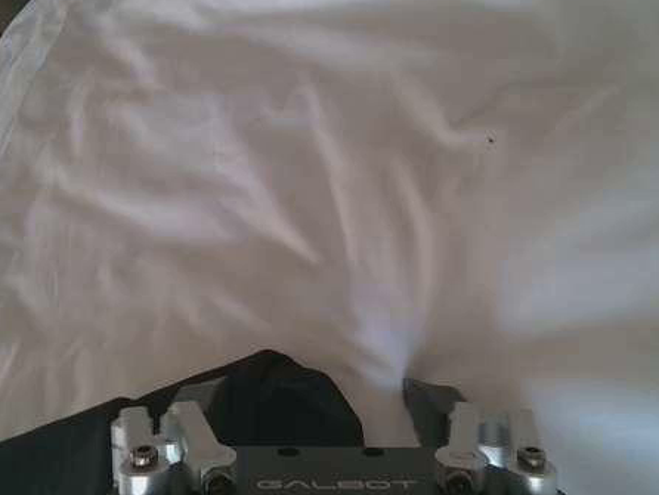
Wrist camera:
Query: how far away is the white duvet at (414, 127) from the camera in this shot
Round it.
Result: Approximately 28 centimetres.
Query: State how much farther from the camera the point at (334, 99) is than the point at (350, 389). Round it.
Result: Approximately 13 centimetres.
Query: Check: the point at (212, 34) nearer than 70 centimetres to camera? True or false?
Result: True.
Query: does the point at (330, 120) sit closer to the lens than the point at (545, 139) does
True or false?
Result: False.
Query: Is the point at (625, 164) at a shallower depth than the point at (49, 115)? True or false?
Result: True.
